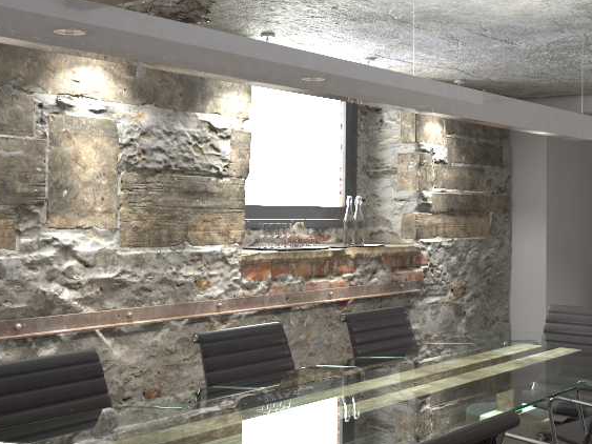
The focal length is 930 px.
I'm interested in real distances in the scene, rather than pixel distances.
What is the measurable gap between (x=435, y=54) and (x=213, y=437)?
3205mm

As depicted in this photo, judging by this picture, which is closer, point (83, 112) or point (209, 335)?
point (209, 335)

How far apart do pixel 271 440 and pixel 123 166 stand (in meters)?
2.04

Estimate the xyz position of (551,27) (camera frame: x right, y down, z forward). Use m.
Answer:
(1.19, -0.91, 4.29)

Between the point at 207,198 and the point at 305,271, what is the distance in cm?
84

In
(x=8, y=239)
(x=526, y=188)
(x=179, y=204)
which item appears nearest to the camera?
(x=8, y=239)

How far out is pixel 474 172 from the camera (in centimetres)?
658

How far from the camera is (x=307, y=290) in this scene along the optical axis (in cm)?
508

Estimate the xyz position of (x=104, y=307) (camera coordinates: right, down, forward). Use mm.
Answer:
(-820, 366, 4050)

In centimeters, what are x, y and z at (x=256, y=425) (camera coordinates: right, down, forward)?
(-11, 54, 252)

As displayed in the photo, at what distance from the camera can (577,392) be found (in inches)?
132

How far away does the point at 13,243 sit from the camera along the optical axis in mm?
3685

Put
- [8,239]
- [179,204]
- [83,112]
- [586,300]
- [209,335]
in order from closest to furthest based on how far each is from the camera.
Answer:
[209,335] → [8,239] → [83,112] → [179,204] → [586,300]

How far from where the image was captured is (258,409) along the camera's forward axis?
2718 millimetres

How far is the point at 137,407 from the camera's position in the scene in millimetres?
2737

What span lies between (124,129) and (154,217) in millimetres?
424

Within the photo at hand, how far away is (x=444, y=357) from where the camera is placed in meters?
3.71

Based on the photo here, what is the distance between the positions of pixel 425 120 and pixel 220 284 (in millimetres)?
2145

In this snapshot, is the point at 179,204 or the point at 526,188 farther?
the point at 526,188

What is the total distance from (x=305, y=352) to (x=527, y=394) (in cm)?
225

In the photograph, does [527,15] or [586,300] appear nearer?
[527,15]

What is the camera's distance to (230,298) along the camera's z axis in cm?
464

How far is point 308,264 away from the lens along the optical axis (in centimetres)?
510
